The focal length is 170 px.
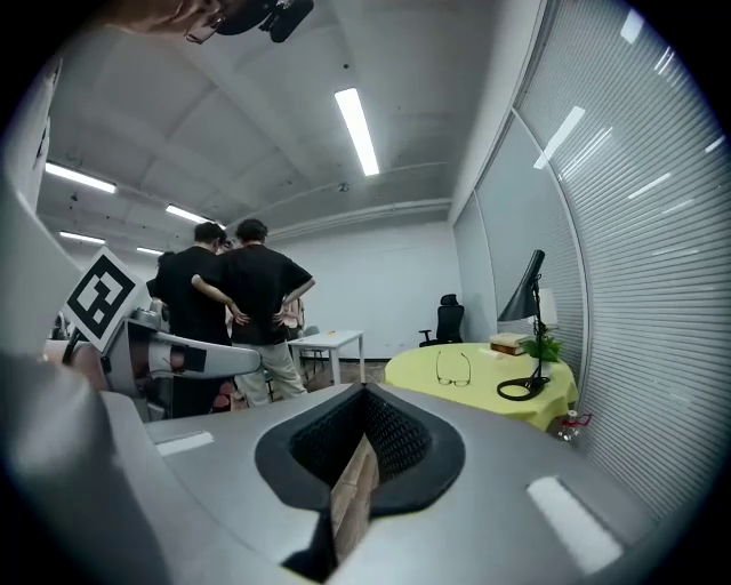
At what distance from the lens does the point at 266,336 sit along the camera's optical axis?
995 millimetres

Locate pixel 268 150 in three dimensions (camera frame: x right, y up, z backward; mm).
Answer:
(-1597, 2394, -2145)

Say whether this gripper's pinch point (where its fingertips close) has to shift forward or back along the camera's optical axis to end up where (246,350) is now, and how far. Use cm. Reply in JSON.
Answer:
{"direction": "forward", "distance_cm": 4.0}

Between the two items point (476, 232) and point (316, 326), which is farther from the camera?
point (316, 326)

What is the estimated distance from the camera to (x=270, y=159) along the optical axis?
234.1 centimetres

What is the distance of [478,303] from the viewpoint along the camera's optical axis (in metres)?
2.026

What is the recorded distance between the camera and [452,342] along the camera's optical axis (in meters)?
2.418

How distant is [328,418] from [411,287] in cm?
309.5

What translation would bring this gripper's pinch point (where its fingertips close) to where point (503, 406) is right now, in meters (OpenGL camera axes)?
(0.447, -0.304, -0.298)

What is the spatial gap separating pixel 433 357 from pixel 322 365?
256.0 centimetres

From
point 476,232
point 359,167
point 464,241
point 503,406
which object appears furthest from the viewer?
point 359,167

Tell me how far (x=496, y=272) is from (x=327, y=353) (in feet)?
10.481

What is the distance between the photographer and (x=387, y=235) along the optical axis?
3.205 metres

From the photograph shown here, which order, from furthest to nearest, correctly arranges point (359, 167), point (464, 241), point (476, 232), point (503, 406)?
1. point (359, 167)
2. point (464, 241)
3. point (476, 232)
4. point (503, 406)

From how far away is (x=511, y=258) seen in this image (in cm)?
122.6

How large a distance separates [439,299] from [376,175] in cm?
247.5

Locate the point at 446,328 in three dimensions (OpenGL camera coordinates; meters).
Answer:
(1.283, -0.543, -2.570)

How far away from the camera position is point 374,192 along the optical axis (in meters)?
3.090

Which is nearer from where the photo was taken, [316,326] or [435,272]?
[435,272]

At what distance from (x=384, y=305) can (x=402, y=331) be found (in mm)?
585

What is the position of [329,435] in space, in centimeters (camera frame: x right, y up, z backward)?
(-1.7, -6.9, -7.0)

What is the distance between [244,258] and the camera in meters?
0.959

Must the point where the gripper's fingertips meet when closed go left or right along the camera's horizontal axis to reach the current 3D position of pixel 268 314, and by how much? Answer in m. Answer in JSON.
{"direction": "left", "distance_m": 0.601}

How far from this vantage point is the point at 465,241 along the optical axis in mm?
2262

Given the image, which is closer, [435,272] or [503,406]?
[503,406]

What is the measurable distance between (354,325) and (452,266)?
6.923ft

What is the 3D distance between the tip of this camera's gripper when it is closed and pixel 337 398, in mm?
22
